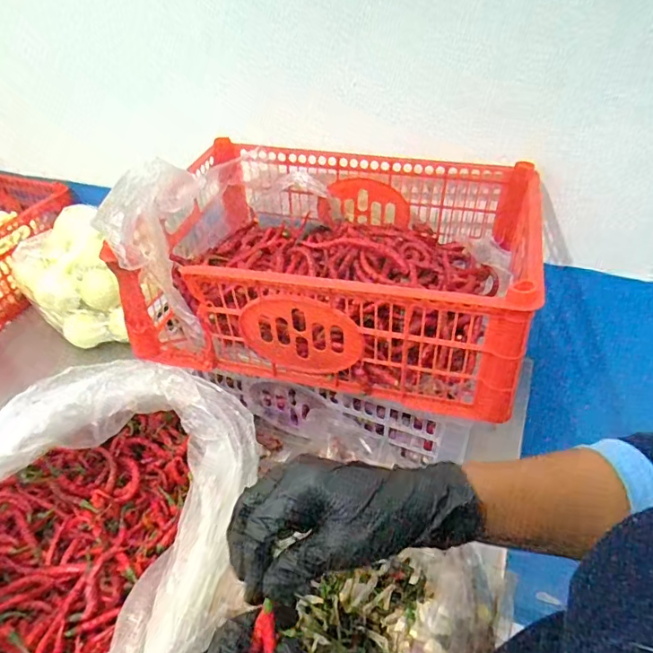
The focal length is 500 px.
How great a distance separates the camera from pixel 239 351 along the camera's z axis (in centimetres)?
51.9

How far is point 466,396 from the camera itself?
0.488 metres

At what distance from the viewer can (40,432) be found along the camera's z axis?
17.99 inches

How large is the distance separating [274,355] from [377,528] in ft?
0.821

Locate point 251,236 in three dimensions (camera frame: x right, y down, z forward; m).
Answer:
(-0.095, -0.114, 0.636)

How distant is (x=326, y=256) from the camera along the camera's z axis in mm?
553

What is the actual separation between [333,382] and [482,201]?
1.040 ft

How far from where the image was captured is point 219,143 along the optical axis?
24.74 inches

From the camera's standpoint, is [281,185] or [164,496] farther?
[281,185]

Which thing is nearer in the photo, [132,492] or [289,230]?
[132,492]

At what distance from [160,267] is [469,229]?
1.312ft

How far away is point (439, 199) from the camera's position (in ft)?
2.132

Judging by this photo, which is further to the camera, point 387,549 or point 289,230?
point 289,230

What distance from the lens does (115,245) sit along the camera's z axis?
1.406 feet

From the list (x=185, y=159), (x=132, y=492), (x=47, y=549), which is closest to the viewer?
(x=47, y=549)

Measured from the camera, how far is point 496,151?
1.907ft

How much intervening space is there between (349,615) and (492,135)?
487mm

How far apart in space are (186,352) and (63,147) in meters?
0.551

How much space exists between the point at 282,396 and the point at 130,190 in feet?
0.941

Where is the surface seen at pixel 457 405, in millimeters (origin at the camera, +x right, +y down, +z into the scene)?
(125, 75, 477)

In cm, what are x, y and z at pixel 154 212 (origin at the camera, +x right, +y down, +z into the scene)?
(-15.8, -10.5, 46.3)

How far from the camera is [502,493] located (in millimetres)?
314

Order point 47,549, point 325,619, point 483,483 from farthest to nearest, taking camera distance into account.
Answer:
1. point 47,549
2. point 325,619
3. point 483,483
